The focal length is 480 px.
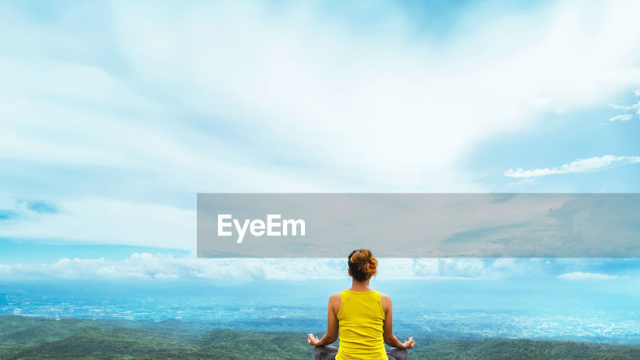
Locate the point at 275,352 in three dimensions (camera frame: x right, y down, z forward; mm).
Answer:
(-4941, 19699, 53357)

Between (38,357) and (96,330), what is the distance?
78.2 feet

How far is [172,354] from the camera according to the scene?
4896 cm

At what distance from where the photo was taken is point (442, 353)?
4791 centimetres

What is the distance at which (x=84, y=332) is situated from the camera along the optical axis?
74.0 m

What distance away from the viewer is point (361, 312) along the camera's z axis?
6.59 metres

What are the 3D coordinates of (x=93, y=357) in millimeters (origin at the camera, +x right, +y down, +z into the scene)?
(-25788, 20701, 55523)

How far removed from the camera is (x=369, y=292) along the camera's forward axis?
6.69 meters

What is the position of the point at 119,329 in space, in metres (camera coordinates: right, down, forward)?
(-31.63, 24.20, 77.15)

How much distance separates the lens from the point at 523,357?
1648 inches

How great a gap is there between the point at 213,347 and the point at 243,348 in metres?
3.35

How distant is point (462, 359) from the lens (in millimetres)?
42745

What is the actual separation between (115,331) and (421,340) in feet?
154

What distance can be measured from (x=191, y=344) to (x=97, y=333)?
59.9 feet

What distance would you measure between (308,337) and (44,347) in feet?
242

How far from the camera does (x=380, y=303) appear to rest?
21.8 feet

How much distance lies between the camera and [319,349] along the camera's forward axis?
24.0 feet
